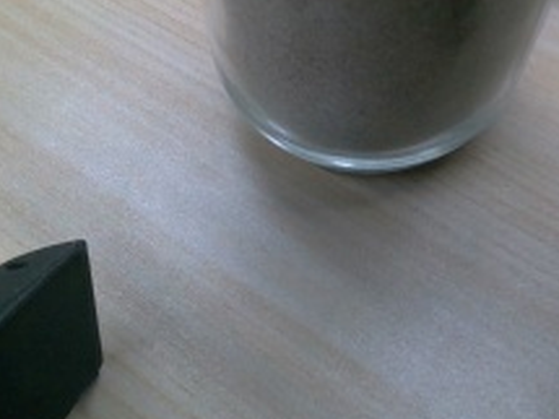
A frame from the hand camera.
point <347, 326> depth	7.1 cm.
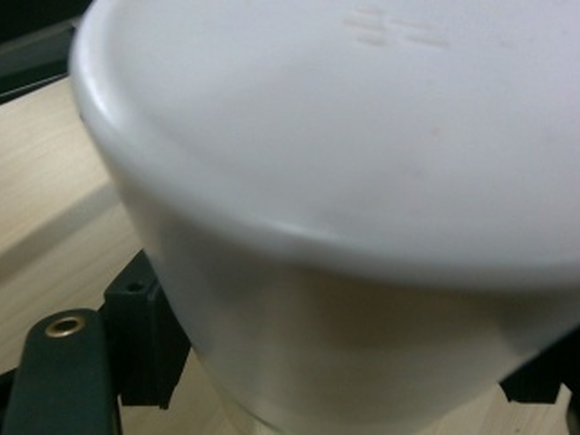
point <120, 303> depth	7.4 cm.
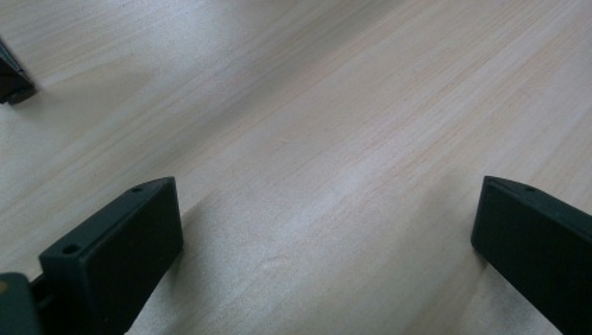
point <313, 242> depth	12.3 cm.
